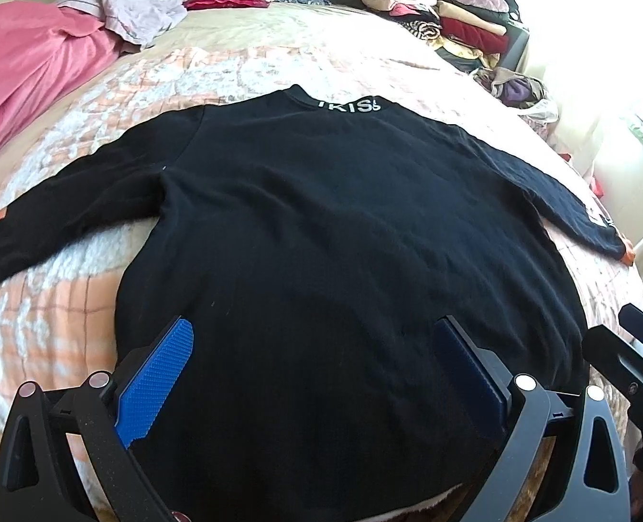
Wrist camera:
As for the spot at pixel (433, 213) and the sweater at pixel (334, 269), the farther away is the spot at pixel (433, 213).
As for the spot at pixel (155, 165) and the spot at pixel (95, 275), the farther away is the spot at pixel (155, 165).
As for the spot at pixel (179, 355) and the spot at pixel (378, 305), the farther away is the spot at pixel (378, 305).
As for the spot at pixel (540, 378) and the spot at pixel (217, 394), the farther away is the spot at pixel (540, 378).
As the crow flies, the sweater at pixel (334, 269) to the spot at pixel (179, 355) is 0.127 metres.
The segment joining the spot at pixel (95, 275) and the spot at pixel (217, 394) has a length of 0.130 metres.
